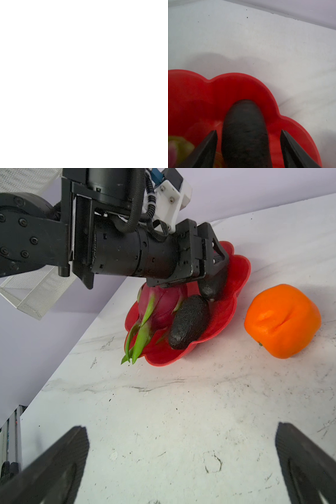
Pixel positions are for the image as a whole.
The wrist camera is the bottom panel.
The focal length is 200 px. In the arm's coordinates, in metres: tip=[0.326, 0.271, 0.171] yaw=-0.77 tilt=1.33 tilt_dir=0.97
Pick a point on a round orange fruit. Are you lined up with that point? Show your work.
Round orange fruit: pixel (281, 321)
Spot straight below the gripper: (269, 486)
Error right in the picture: about 0.067 m
Error up in the picture: about 0.111 m
Picture right, in the arm's axes = (cos(yaw), sin(yaw)) = (cos(-0.77), sin(-0.77)) = (0.718, -0.696)
Picture up, in the arm's axes = (-sin(yaw), cos(yaw)) = (0.696, 0.718)
Move = error right * picture right + error up * picture up = 0.067 * (0.718, -0.696) + 0.111 * (0.696, 0.718) = (0.125, 0.033) m
New position = tip + move = (0.326, 0.271) + (0.125, 0.033) = (0.451, 0.304) m
Distance to move = sqrt(0.125^2 + 0.033^2) = 0.129 m
Lined up (within 0.02 m)? 0.129 >= 0.02, so no
